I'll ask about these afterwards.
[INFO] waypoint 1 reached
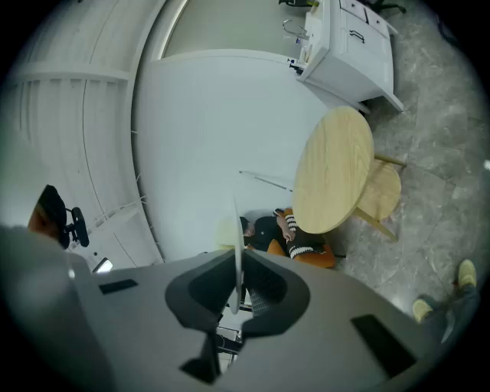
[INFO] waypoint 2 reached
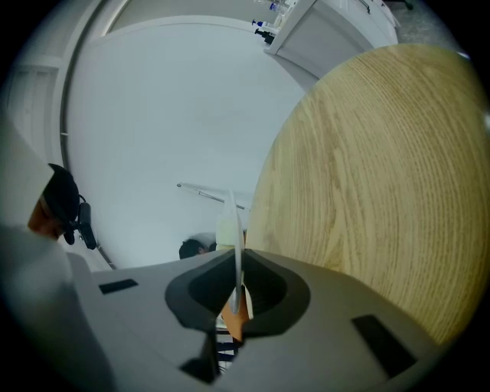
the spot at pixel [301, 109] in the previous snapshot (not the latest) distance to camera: 80 cm
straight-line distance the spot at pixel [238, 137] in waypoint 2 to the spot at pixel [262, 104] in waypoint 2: 23 cm
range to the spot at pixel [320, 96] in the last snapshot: 14 cm
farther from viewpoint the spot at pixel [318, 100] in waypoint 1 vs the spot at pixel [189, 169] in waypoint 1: the spot at pixel [189, 169] in waypoint 1
